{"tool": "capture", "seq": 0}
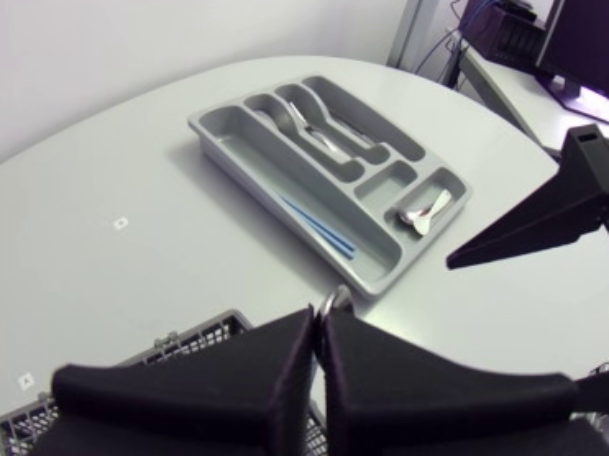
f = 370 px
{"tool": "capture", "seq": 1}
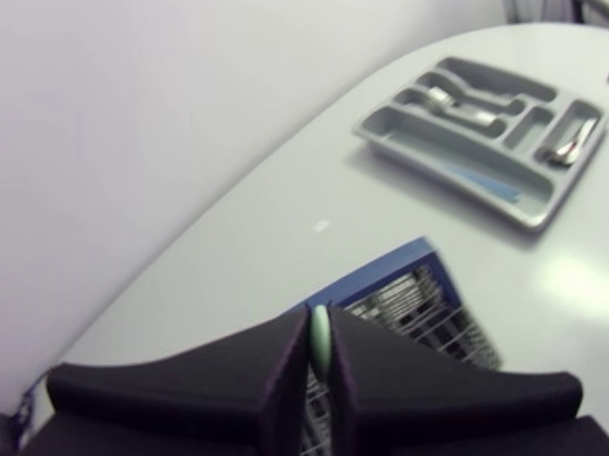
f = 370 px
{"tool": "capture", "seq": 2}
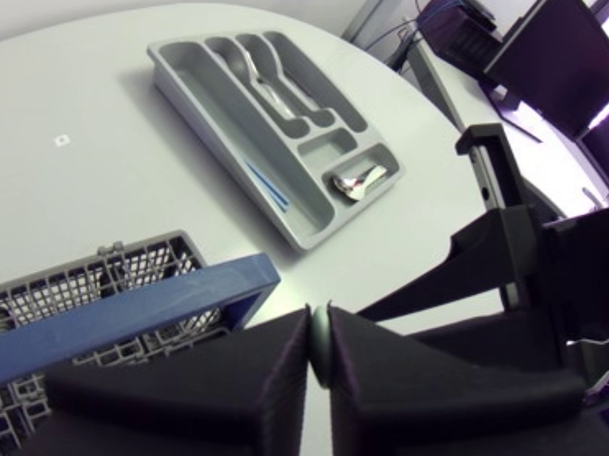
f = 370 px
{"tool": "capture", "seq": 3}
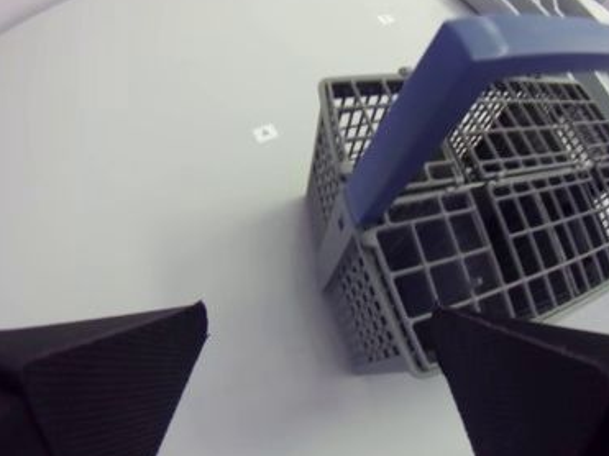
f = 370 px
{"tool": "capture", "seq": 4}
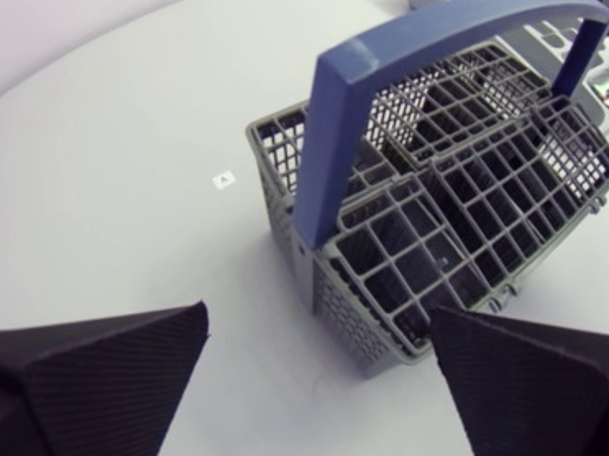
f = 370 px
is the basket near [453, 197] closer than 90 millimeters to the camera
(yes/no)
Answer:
no
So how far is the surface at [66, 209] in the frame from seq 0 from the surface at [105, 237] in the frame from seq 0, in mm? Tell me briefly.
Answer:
About 87 millimeters, straight-line.
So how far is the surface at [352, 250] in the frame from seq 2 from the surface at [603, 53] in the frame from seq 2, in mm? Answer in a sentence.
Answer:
They're about 1309 millimeters apart.
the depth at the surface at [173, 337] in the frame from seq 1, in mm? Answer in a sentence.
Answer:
The surface at [173, 337] in the frame from seq 1 sits about 577 millimeters away.
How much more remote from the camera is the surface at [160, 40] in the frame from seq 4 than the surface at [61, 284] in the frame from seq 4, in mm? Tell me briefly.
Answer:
Roughly 160 millimeters.
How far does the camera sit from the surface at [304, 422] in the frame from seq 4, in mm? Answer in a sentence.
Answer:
The surface at [304, 422] in the frame from seq 4 sits about 233 millimeters away.
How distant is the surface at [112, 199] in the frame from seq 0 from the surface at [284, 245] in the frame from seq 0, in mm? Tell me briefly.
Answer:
Around 245 millimeters, point to point.
